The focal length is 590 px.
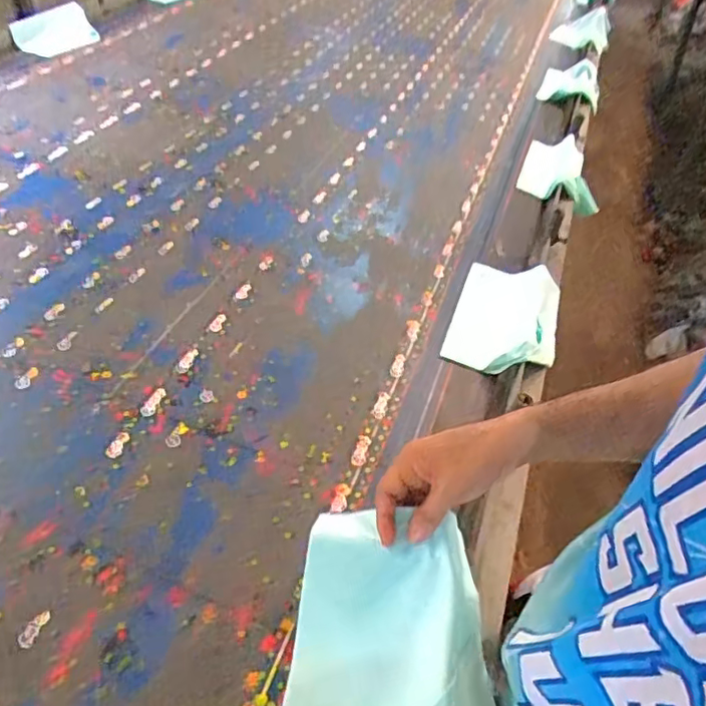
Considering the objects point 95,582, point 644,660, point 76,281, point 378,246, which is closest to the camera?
point 644,660

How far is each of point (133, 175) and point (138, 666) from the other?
33.51 inches

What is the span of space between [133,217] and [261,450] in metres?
0.54

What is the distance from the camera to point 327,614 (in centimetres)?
52.0

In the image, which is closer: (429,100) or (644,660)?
(644,660)

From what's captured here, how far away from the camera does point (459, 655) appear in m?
0.52

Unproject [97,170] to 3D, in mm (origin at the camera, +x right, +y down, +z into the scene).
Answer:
(-468, -334, 1087)

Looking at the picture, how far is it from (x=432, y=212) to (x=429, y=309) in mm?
288

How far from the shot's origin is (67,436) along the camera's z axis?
0.67 m

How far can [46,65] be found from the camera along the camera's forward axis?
1.47 metres

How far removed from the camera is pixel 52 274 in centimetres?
87.7

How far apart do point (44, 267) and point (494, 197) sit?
0.83m

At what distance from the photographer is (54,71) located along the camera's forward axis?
1.44 meters

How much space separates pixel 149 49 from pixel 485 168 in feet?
3.14

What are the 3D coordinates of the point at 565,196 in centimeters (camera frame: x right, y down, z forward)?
(42.9, -31.8, 119.8)

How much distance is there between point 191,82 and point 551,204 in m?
0.91

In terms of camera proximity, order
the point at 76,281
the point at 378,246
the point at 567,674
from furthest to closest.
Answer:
the point at 378,246 > the point at 76,281 > the point at 567,674

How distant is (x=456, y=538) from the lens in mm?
548

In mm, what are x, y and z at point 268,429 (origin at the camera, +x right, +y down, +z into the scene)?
(-101, 91, 704)

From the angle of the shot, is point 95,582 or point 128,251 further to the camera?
point 128,251

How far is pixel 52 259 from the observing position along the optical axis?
0.91m

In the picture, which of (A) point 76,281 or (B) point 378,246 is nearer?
(A) point 76,281

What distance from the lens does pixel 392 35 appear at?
1840 mm
